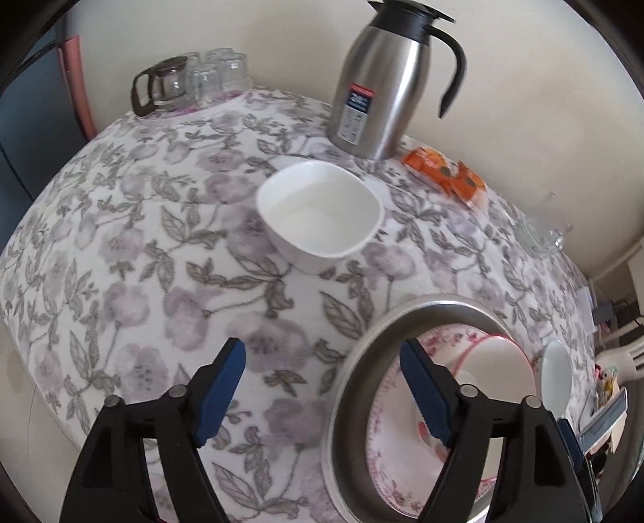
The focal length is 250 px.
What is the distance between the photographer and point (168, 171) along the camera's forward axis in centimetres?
28.0

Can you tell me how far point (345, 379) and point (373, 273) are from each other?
0.137m

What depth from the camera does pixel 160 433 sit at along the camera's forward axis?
50mm

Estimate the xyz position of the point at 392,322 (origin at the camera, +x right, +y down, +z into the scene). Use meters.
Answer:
(0.054, 0.035, 0.182)

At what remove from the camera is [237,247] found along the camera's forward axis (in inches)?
9.82

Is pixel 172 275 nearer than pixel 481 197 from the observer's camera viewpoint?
Yes

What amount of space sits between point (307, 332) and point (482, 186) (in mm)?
367

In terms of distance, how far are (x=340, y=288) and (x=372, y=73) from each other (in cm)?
28.4

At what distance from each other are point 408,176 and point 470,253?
0.508 feet

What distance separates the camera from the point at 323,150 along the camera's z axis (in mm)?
347

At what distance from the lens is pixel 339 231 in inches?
10.96

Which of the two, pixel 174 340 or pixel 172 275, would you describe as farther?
pixel 172 275

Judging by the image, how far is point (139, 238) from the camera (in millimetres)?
231

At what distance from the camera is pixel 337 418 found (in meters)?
0.145

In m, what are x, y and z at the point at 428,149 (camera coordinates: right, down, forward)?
(0.175, -0.206, 0.336)

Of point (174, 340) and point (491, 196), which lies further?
point (491, 196)

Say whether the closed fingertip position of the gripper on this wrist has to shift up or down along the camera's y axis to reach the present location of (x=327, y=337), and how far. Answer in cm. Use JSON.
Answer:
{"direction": "down", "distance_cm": 2.2}

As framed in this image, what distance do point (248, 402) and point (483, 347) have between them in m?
0.197

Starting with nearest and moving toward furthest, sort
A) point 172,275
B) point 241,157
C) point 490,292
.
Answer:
point 172,275
point 490,292
point 241,157

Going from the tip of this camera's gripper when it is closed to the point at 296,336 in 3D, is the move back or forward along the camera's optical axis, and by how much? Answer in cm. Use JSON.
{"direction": "forward", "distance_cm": 9.2}

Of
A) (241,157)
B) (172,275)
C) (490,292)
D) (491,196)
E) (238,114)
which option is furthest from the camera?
(491,196)

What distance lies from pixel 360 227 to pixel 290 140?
8.35 inches

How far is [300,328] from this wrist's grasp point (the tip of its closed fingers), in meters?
0.098

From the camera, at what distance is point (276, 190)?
23.2 centimetres

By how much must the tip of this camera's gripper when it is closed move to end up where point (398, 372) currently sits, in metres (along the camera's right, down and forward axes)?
(0.061, 0.041, 0.047)

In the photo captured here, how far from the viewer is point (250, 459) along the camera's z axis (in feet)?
0.539

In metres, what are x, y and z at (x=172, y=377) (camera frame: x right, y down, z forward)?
(-0.135, 0.092, 0.182)
